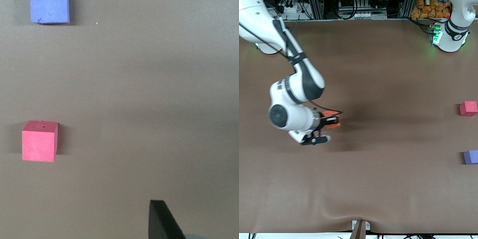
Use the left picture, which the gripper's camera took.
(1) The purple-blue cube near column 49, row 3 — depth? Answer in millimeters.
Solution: 476 millimeters
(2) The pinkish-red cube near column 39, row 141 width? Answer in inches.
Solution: 2.6 inches
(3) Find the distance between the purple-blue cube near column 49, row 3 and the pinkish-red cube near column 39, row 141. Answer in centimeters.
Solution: 24.2 centimeters
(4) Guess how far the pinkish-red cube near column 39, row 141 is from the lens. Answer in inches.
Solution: 21.1 inches
